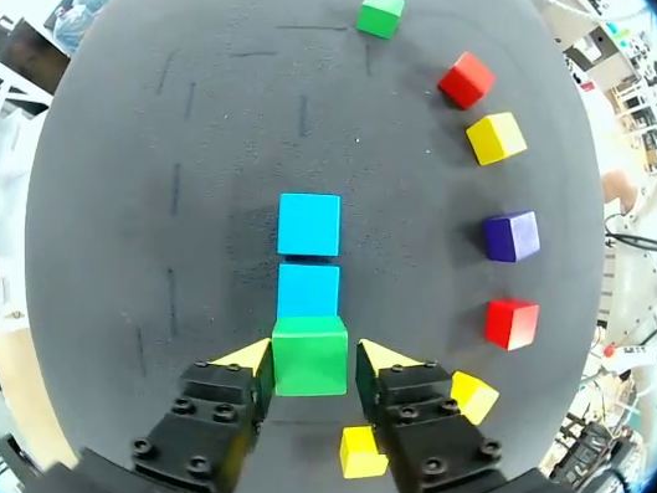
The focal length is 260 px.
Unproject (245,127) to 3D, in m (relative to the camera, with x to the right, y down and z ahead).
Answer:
(-0.054, -0.078, 0.153)

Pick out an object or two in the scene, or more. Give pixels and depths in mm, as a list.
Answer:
- green cube [309, 352]: 97 mm

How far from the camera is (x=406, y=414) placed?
5.8 centimetres

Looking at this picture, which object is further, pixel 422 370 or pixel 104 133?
pixel 104 133

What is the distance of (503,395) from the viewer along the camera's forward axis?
0.566 ft

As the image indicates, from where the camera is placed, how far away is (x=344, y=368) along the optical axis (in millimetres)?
98

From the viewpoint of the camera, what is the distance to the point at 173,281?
0.148 meters

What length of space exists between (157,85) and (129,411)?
0.905 ft

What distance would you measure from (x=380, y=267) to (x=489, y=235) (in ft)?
0.282

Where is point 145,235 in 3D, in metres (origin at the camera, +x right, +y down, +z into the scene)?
(-0.124, -0.007, 0.146)

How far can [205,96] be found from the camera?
0.150m

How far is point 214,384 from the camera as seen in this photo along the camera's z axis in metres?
0.064

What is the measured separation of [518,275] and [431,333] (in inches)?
3.62

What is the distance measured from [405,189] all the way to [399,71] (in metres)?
0.097

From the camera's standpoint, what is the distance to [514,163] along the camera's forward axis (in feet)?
0.567

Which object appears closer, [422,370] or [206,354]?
[422,370]

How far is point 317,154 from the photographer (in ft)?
0.516
